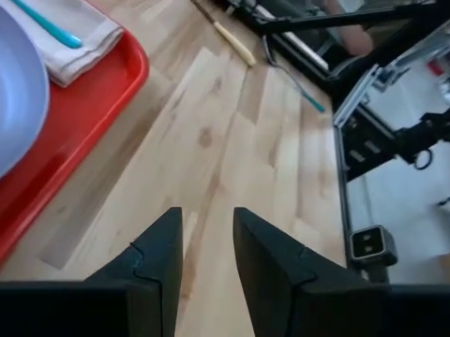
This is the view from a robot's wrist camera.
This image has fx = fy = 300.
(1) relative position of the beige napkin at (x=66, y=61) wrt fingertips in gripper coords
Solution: 13.0 cm left / 5.6 cm up / 22.6 cm forward.
